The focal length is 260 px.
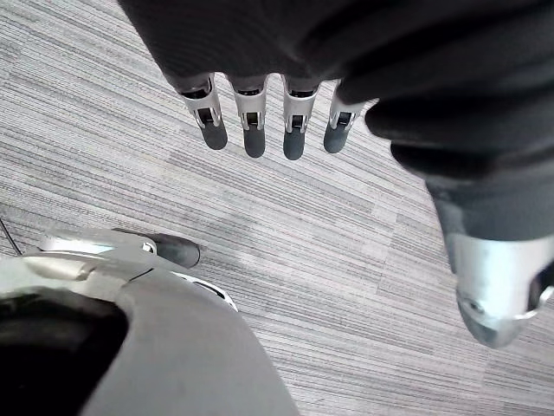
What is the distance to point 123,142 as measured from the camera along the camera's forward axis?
0.53 metres

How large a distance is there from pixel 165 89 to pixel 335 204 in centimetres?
45.9

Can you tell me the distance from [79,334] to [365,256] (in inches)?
25.77

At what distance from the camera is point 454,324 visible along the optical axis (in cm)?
76.9

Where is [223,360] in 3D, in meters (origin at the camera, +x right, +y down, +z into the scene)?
(-0.025, 0.059, 0.108)

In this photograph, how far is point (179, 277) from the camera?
0.561ft

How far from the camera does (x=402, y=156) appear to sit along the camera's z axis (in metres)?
0.08

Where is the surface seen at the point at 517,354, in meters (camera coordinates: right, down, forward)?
(0.744, 0.443, 0.840)

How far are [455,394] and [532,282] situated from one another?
3.060ft

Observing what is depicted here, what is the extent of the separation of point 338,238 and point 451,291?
15.66 inches

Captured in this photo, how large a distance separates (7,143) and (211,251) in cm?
42.6

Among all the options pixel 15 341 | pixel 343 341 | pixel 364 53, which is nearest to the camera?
pixel 364 53

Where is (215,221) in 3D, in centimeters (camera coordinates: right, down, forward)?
(-15.3, 1.3, 58.1)

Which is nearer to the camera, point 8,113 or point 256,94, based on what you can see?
point 256,94

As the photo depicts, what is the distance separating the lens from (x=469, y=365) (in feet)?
2.56

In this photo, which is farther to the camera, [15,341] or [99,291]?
[99,291]

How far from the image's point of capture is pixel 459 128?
0.193 feet

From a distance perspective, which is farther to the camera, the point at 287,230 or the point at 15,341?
the point at 287,230

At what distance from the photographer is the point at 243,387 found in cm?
10.1

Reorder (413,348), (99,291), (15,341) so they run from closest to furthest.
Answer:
(15,341), (99,291), (413,348)

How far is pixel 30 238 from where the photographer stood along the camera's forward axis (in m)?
0.49

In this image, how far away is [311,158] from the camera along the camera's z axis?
2.120 feet

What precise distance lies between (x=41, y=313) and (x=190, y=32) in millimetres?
126
